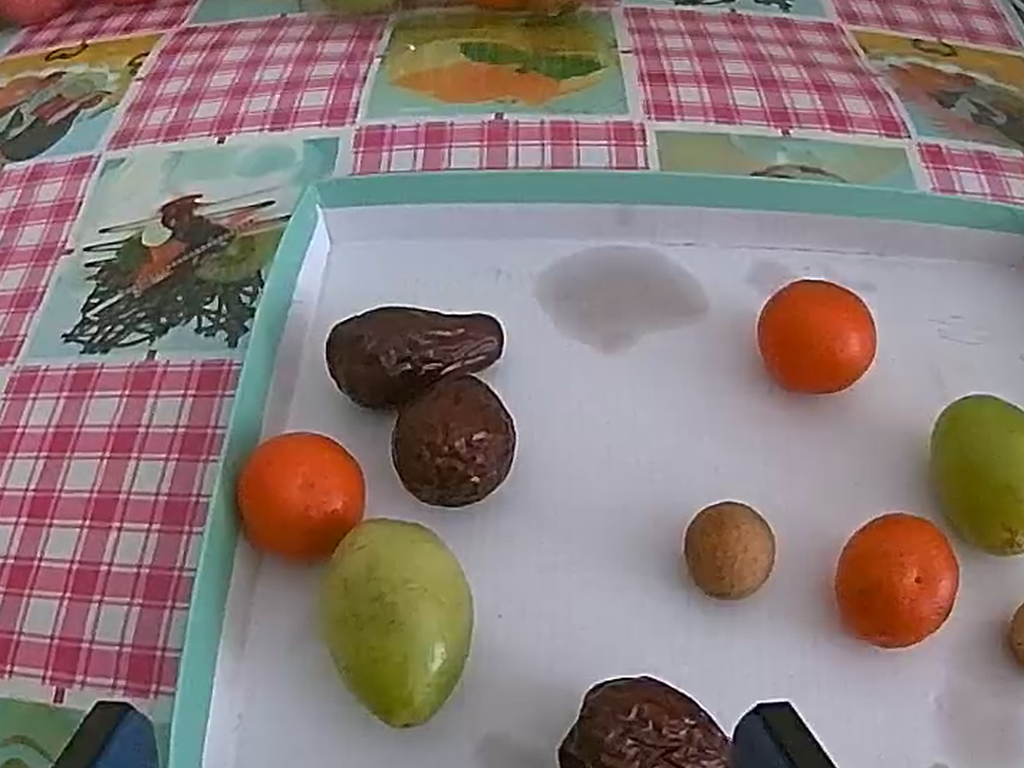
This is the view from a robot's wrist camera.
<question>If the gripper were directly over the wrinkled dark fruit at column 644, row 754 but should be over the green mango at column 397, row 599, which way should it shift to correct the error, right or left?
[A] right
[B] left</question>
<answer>[B] left</answer>
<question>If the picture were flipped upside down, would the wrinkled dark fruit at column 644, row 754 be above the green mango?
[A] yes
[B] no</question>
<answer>[A] yes</answer>
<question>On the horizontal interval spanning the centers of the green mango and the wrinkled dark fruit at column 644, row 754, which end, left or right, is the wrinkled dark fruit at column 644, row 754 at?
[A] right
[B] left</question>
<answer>[A] right</answer>
